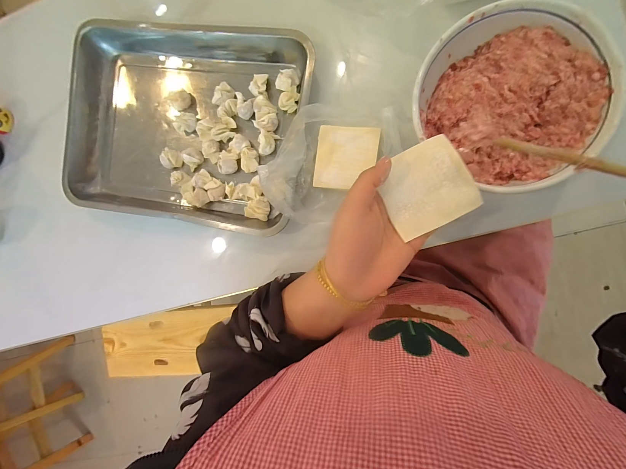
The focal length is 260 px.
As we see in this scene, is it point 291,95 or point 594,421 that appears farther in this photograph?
point 291,95

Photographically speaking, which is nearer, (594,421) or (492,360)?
(594,421)

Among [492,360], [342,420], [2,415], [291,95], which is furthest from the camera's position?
[2,415]

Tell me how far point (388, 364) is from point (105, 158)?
1.694 feet

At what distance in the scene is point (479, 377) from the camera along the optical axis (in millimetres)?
201

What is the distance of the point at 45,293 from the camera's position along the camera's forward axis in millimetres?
544

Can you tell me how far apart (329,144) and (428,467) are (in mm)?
318

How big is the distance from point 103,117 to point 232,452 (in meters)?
0.51

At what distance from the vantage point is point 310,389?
20.0cm

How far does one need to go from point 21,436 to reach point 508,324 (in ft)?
5.30

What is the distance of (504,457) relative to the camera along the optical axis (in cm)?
15.1

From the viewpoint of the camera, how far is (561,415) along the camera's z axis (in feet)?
0.58

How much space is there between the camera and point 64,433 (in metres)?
1.33

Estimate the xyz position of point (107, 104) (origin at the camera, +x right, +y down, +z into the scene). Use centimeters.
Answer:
(-32.9, -20.8, 42.4)

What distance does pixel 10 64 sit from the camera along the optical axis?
41.8cm

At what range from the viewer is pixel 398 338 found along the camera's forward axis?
237 mm

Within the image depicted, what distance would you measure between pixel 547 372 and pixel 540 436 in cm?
6.6

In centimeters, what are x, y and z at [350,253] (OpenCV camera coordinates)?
(3.2, 1.6, 22.6)

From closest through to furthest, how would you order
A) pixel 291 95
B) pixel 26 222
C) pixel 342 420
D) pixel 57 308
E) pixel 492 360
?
pixel 342 420, pixel 492 360, pixel 291 95, pixel 26 222, pixel 57 308

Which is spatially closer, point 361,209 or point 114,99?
point 361,209

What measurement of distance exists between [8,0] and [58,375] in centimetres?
159.0

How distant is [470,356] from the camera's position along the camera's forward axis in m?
0.22

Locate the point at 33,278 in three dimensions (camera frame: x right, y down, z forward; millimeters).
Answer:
(-549, 86, 518)
